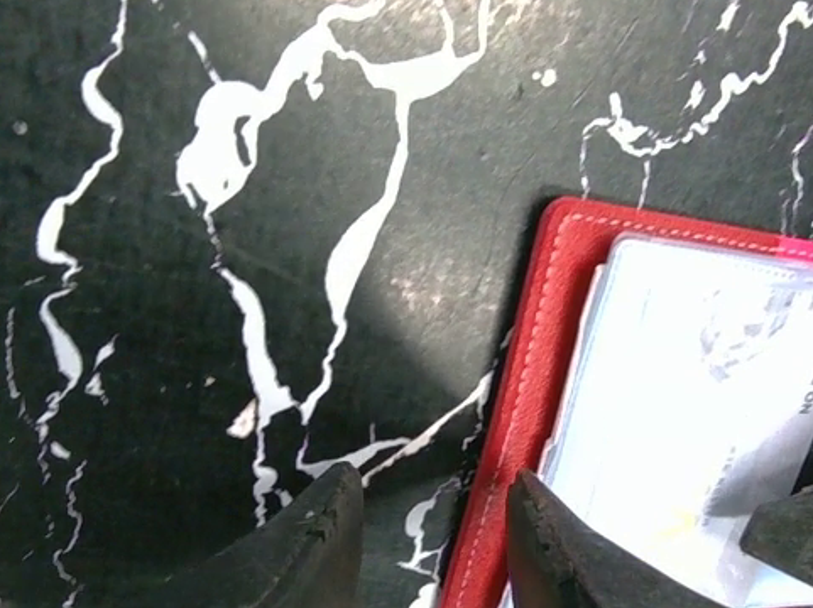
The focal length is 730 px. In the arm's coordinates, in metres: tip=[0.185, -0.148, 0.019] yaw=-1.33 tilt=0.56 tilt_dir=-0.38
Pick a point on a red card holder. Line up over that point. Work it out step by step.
Red card holder: at (582, 223)
Spot straight below the gripper: (420, 464)
Gap right in the picture ~ 0.031 m
Gap up in the picture ~ 0.049 m
Picture right, in the arm's axes = (cos(yaw), sin(yaw)) = (cos(-1.33), sin(-1.33)) = (0.238, -0.971)
Picture up, in the arm's axes = (-sin(yaw), cos(yaw)) = (0.971, 0.238)
Move = gap right * picture right + gap up * picture up = 0.031 * (0.238, -0.971) + 0.049 * (0.971, 0.238) = (0.055, -0.018) m
New position = tip + move = (0.185, -0.148) + (0.055, -0.018) = (0.240, -0.166) m
Distance to move = sqrt(0.055**2 + (-0.018)**2) = 0.058 m
Already lined up (within 0.02 m)? 0.058 >= 0.02, so no
